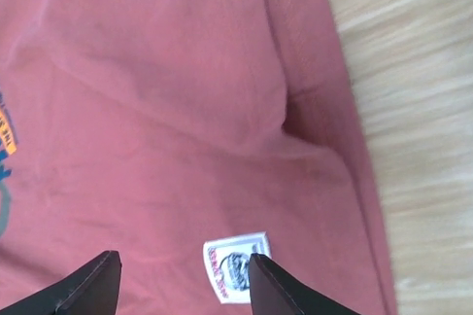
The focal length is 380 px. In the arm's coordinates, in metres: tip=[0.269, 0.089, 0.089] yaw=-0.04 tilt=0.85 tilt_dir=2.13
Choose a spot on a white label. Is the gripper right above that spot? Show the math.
White label: at (227, 256)
Where the gripper would land: (257, 221)
Error right in the image ≈ -0.017 m
Error up in the image ≈ -0.023 m
Image right, in the arm's axes = (cos(yaw), sin(yaw)) = (cos(-0.04), sin(-0.04)) = (0.999, -0.040)
Image up, in the arm's axes = (-sin(yaw), cos(yaw)) = (0.040, 0.999)
Move = error right * image right + error up * image up = -0.017 * (0.999, -0.040) + (-0.023) * (0.040, 0.999) = (-0.018, -0.022) m
Goal = tip + move = (0.269, 0.089) + (-0.018, -0.022) = (0.251, 0.067) m
Distance to move = sqrt((-0.018)^2 + (-0.022)^2) = 0.028 m
Lined up (within 0.02 m)? 0.028 >= 0.02, so no
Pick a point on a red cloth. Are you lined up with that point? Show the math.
Red cloth: at (125, 108)
Where the gripper would land: (257, 221)
Error right in the image ≈ -0.092 m
Error up in the image ≈ 0.063 m
Image right, in the arm's axes = (cos(yaw), sin(yaw)) = (cos(-0.04), sin(-0.04)) = (0.999, -0.040)
Image up, in the arm's axes = (-sin(yaw), cos(yaw)) = (0.040, 0.999)
Move = error right * image right + error up * image up = -0.092 * (0.999, -0.040) + 0.063 * (0.040, 0.999) = (-0.089, 0.067) m
Goal = tip + move = (0.269, 0.089) + (-0.089, 0.067) = (0.180, 0.156) m
Distance to move = sqrt((-0.089)^2 + 0.067^2) = 0.111 m
Lined up (within 0.02 m)? 0.111 >= 0.02, so no
